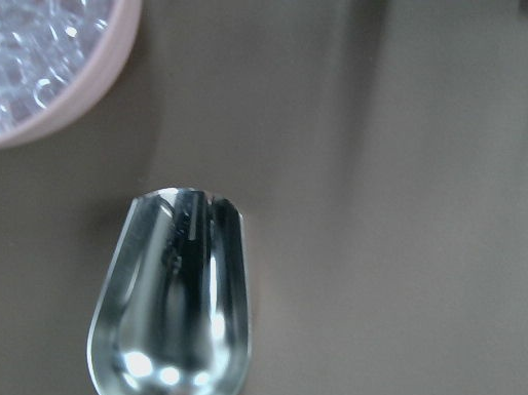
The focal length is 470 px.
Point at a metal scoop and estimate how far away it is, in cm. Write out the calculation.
Location: (174, 309)
Endpoints: (87, 340), (250, 340)
Apparent size = 250 - 87 = 163 px
Physical size ~ 9.7 cm
Distance = focal length * physical size / apparent size = 470 * 9.7 / 163 = 28.0 cm
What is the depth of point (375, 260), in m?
0.312
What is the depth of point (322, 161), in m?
0.309
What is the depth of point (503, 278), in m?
0.311
